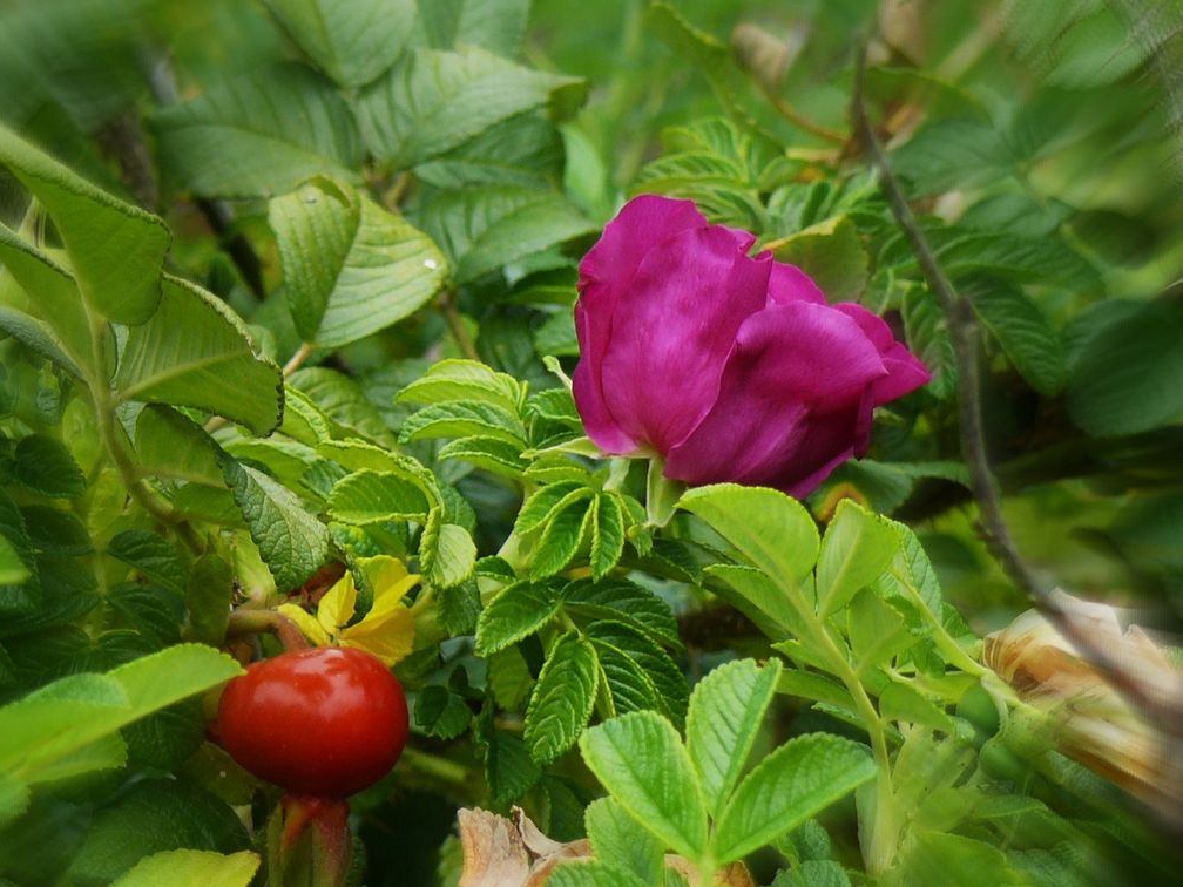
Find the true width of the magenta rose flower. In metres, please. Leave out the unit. 0.046
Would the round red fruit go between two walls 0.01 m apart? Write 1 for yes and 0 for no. 0
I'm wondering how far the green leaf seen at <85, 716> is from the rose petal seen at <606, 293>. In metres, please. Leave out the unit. 0.120
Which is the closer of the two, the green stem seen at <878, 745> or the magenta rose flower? green stem
